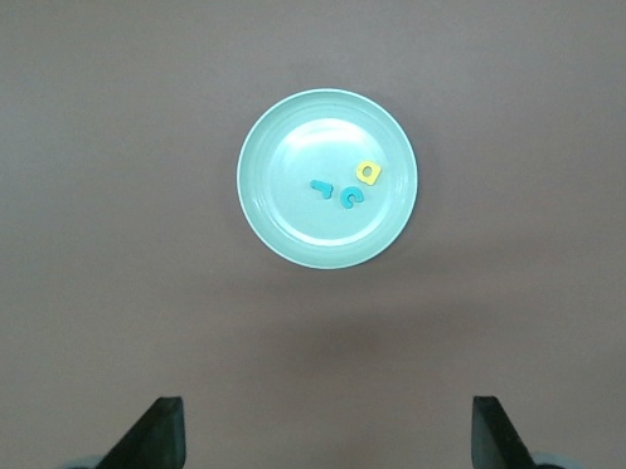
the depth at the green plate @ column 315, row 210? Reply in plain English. The green plate @ column 315, row 210 appears at a camera distance of 0.557 metres.
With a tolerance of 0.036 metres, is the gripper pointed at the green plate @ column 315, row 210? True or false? False
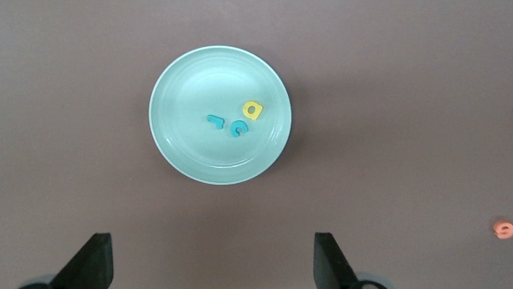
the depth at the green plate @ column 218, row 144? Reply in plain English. The green plate @ column 218, row 144 appears at a camera distance of 0.501 metres.
